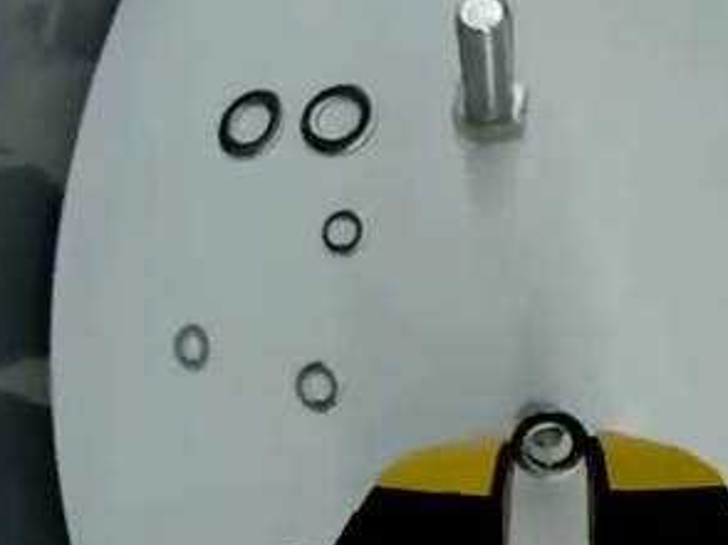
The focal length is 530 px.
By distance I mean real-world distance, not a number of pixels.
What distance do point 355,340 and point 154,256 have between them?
0.359 feet

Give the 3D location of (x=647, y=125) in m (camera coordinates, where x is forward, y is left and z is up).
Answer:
(0.193, -0.119, 0.062)

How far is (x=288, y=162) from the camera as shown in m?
0.23

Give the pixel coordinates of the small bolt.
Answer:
(548, 449)

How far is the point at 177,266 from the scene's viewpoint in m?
0.24

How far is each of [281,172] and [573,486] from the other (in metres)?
0.18

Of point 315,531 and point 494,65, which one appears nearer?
point 494,65

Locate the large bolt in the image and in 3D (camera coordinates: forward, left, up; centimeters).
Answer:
[489, 65], at (16.7, -4.1, 7.1)

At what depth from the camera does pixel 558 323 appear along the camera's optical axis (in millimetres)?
187

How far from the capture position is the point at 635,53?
0.662 ft

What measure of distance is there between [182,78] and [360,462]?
21.3 centimetres

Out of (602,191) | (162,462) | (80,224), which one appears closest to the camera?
(602,191)

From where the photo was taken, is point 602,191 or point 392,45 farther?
point 392,45

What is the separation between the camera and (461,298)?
199mm

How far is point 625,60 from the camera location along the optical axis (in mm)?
203

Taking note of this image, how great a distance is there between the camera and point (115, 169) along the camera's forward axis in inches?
10.35

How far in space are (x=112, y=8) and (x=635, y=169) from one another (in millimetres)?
364

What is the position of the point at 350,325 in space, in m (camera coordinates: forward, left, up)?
(0.208, 0.006, -0.021)

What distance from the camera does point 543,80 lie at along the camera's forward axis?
0.21m
